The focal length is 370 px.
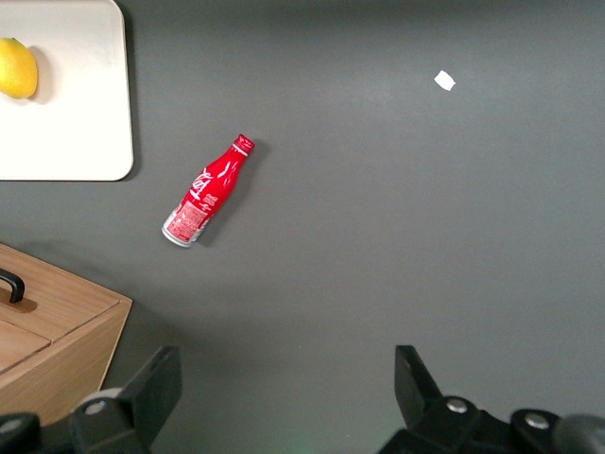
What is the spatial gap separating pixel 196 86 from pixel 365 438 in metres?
0.641

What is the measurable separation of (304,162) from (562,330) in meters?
0.500

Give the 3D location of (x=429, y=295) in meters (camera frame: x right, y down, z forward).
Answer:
(0.198, 0.109, 0.585)

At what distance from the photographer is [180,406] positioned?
2.043 ft

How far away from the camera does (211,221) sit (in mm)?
577

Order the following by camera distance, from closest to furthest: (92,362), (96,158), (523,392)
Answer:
(92,362), (96,158), (523,392)

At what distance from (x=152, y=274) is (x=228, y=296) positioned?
128mm

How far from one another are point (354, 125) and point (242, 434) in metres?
0.551

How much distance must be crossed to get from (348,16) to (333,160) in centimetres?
21.1

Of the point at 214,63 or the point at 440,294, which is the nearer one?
the point at 214,63

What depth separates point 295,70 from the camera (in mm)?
544

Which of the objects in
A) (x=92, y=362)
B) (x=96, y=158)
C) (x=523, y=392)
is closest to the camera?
(x=92, y=362)

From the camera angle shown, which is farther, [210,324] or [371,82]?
[210,324]

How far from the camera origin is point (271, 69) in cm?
54.5

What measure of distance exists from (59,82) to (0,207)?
0.224 meters

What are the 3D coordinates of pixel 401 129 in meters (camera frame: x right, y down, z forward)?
(0.143, -0.149, 0.552)

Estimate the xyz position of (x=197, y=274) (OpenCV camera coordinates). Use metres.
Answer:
(-0.178, 0.076, 0.590)

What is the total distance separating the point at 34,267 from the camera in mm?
564

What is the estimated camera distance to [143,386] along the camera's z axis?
11.0 centimetres

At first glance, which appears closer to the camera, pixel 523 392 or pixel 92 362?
pixel 92 362

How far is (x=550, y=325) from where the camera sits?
0.588 metres

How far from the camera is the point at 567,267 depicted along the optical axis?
1.884ft

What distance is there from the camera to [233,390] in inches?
24.24
